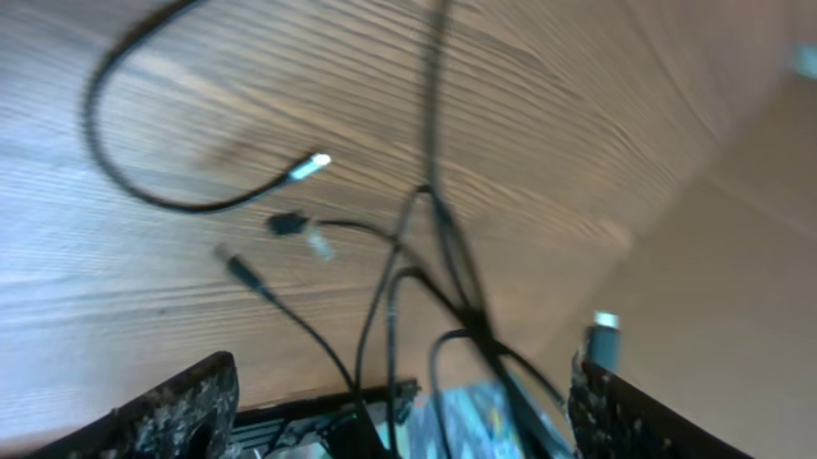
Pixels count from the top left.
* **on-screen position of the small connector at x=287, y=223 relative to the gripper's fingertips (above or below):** above
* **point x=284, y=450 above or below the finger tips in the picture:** below
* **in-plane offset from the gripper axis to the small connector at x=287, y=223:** 102 millimeters to the left; 76 millimeters down
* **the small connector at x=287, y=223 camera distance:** 348 millimeters
